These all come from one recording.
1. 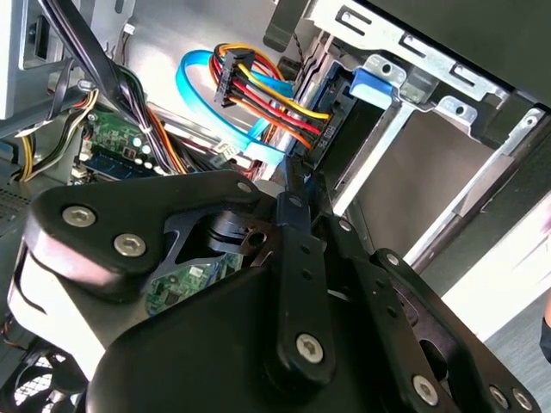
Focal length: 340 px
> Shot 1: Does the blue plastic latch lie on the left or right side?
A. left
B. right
B
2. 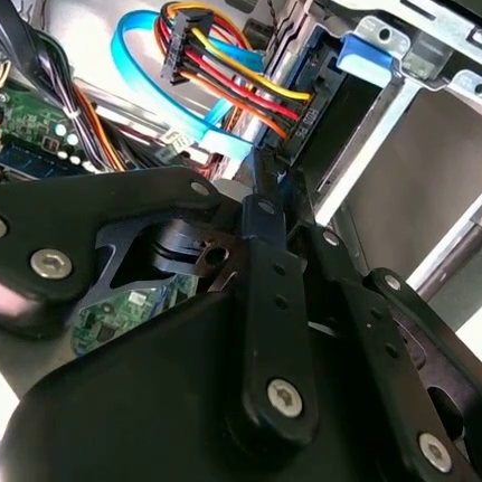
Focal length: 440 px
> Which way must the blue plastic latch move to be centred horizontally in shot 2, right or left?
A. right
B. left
B
